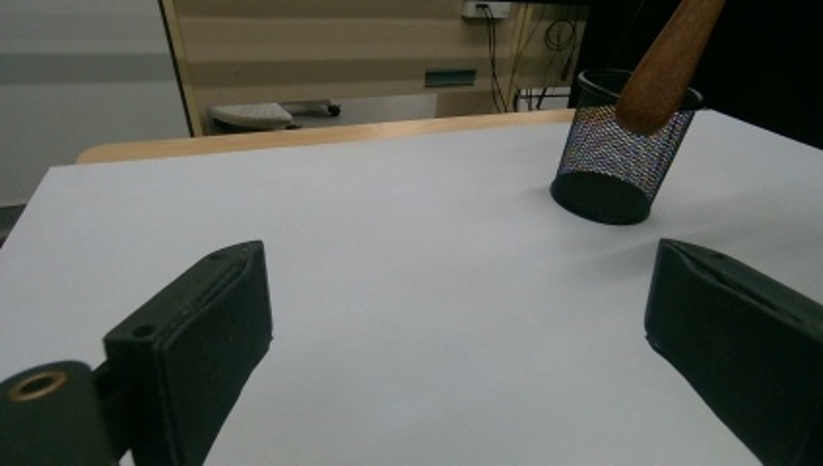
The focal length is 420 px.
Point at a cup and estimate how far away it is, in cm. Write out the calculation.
Location: (612, 154)
Opposite edges: (570, 135), (671, 163)
Size in pixels = √((671 - 570)² + (163 - 135)²) = 105 px
Real size ≈ 7.4 cm
Depth = focal length × real size / size in pixels = 420 × 7.4 / 105 = 29.6 cm
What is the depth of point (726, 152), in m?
0.486
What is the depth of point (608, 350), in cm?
22.2
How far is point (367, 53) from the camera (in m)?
1.406
